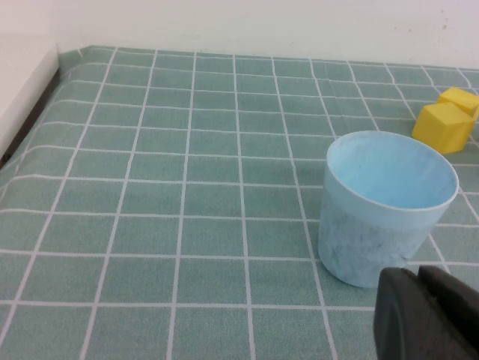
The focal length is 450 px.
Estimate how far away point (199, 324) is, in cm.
27.7
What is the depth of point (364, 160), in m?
0.32
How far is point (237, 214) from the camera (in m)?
0.35
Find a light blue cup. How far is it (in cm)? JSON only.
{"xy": [385, 206], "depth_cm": 25.2}
